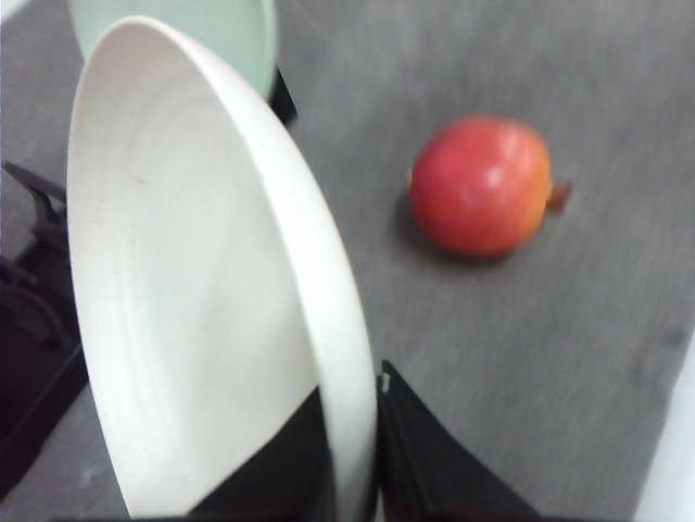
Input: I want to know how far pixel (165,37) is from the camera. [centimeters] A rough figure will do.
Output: Roughly 13 centimeters from the viewpoint.
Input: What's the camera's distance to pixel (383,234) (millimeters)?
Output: Depth: 336 millimeters.
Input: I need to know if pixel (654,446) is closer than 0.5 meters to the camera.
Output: Yep
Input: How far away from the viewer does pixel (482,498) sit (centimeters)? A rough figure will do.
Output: Around 7 centimeters.
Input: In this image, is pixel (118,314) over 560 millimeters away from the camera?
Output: Nope
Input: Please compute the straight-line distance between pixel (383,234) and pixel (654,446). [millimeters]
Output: Around 192 millimeters.
